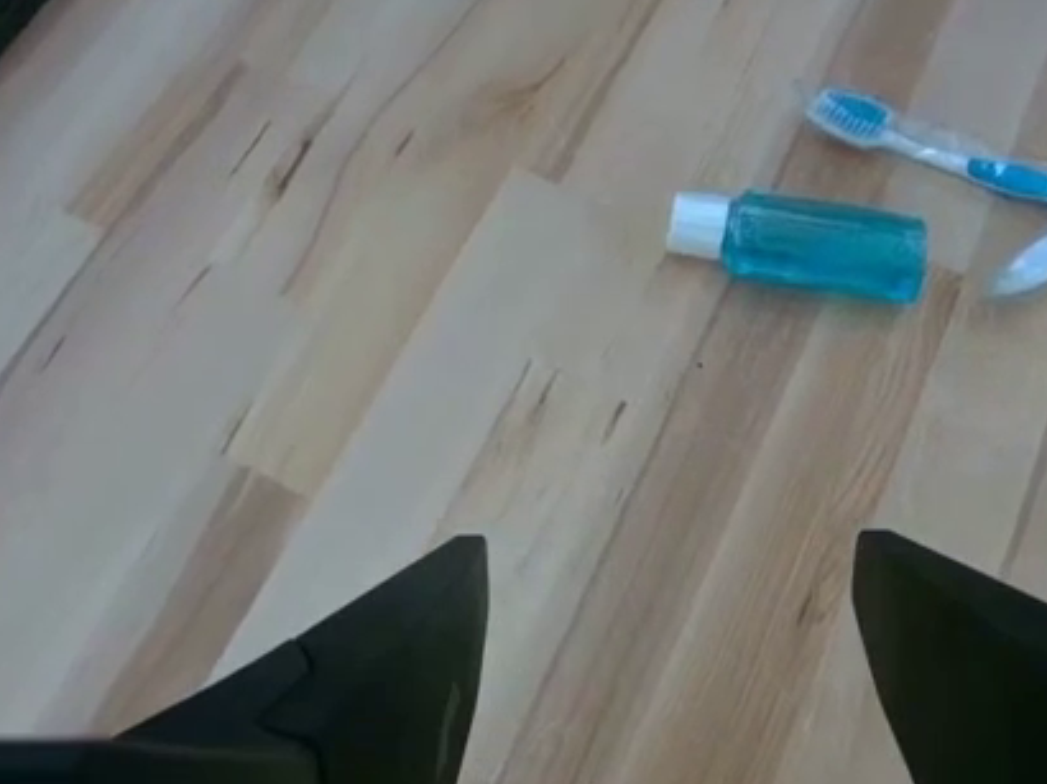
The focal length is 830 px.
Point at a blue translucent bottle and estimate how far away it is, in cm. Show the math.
Pixel: (808, 243)
Endpoints: (672, 224), (925, 261)
Span in the image = sqrt((925 - 672)^2 + (261 - 224)^2) = 256 px
Actual span: about 8.9 cm
Distance from the camera = focal length * actual span / span in the image = 830 * 8.9 / 256 = 28.9 cm
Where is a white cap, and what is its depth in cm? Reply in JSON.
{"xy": [698, 215], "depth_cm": 29.6}
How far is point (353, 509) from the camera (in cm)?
28.2
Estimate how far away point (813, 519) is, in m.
0.278
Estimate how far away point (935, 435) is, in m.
0.286
